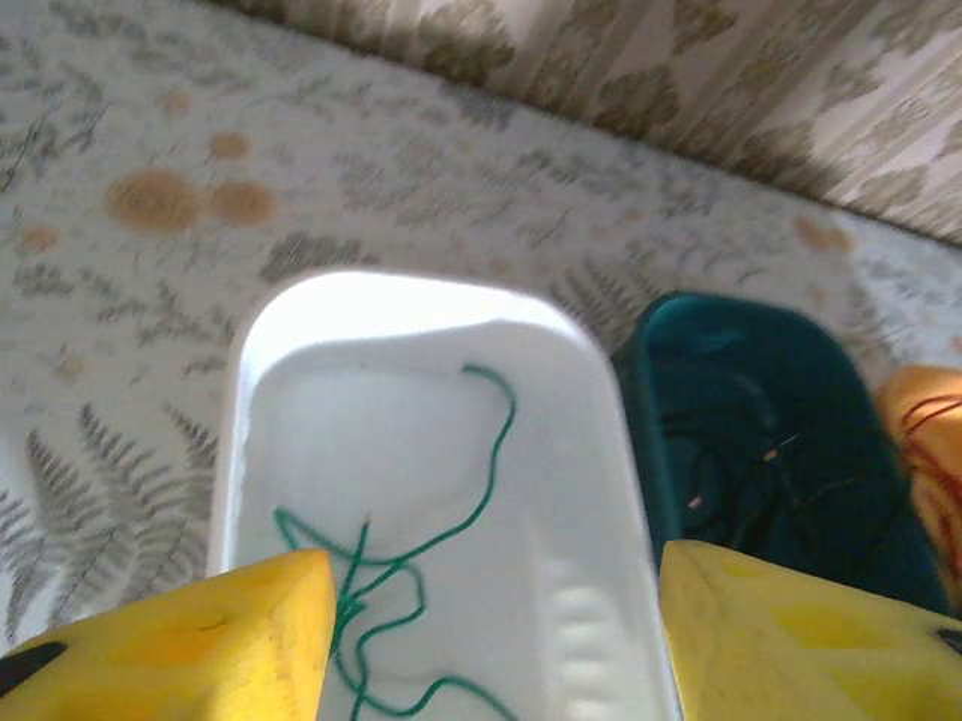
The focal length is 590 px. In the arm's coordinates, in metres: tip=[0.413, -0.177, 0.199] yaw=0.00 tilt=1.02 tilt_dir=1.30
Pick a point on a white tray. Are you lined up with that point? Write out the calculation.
White tray: pixel (355, 421)
Spot straight below the gripper: (324, 642)
Gap right in the image ≈ 0.002 m
Gap up in the image ≈ 0.096 m
Image right, in the arm's axes = (cos(yaw), sin(yaw)) = (cos(0.00), sin(0.00)) = (1.000, 0.000)
Image up, in the arm's axes = (-sin(yaw), cos(yaw)) = (0.000, 1.000)
Move = gap right × image right + gap up × image up = 0.002 × (1.000, 0.000) + 0.096 × (0.000, 1.000) = (0.002, 0.096) m
Goal = tip + move = (0.413, -0.177) + (0.002, 0.096) = (0.415, -0.081) m
Distance to move = √(0.002² + 0.096²) = 0.096 m
Lined up (within 0.02 m)? 0.096 ≥ 0.02, so no
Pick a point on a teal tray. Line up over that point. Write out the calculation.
Teal tray: pixel (767, 458)
Spot straight below the gripper: (324, 642)
Gap right in the image ≈ 0.259 m
Gap up in the image ≈ 0.108 m
Image right, in the arm's axes = (cos(yaw), sin(yaw)) = (cos(0.00), sin(0.00)) = (1.000, 0.000)
Image up, in the arm's axes = (-sin(yaw), cos(yaw)) = (0.000, 1.000)
Move = gap right × image right + gap up × image up = 0.259 × (1.000, 0.000) + 0.108 × (0.000, 1.000) = (0.259, 0.108) m
Goal = tip + move = (0.413, -0.177) + (0.259, 0.108) = (0.672, -0.069) m
Distance to move = √(0.259² + 0.108²) = 0.281 m
Lined up before moving (within 0.02 m)? 0.281 ≥ 0.02, so no
